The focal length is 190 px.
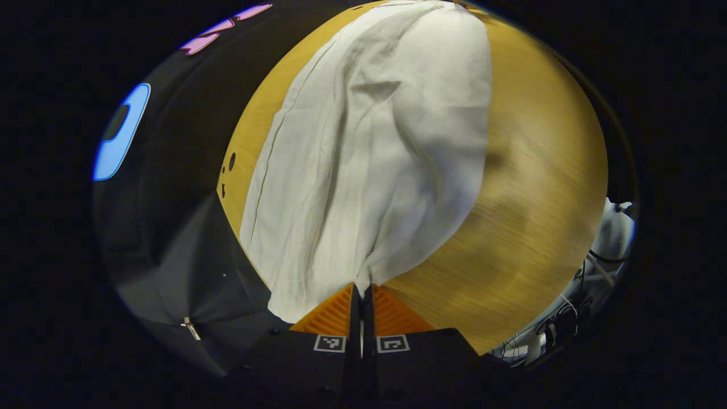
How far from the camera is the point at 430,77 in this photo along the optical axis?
10.4 centimetres

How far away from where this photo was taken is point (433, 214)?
11.1 centimetres

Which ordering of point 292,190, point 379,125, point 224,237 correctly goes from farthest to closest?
1. point 224,237
2. point 292,190
3. point 379,125

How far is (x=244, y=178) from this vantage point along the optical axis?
321mm

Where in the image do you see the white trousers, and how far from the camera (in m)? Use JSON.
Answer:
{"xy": [369, 165], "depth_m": 0.136}

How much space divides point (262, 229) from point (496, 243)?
11.24 inches

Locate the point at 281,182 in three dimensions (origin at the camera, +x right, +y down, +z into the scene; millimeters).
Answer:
(-107, -37, 218)

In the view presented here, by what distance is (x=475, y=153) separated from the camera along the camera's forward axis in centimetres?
9.6

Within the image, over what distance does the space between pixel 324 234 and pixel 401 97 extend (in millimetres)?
148

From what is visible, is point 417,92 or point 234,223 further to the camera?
point 234,223

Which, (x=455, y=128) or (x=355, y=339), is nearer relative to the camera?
(x=355, y=339)

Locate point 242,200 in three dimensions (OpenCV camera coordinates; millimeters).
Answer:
(-254, -17, 319)

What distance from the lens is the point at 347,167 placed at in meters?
0.15

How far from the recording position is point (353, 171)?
15.0 centimetres

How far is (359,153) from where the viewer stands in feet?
0.49

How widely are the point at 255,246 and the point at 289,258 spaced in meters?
0.13

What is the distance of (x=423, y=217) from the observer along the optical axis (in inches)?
4.50

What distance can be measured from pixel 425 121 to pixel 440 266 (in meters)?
0.11
